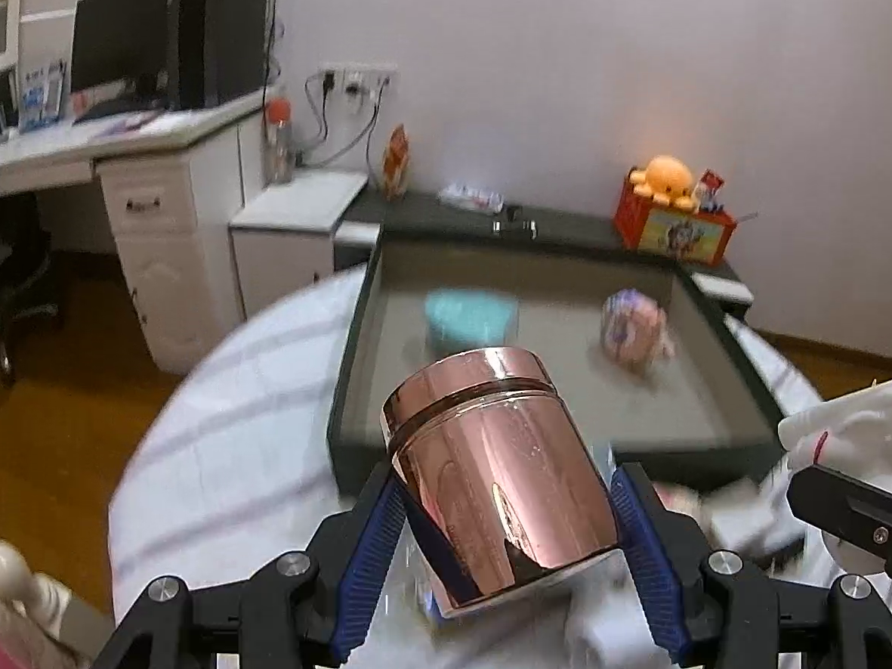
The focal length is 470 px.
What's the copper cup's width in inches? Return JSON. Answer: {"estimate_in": 1.7}
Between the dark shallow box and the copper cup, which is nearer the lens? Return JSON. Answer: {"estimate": "copper cup"}
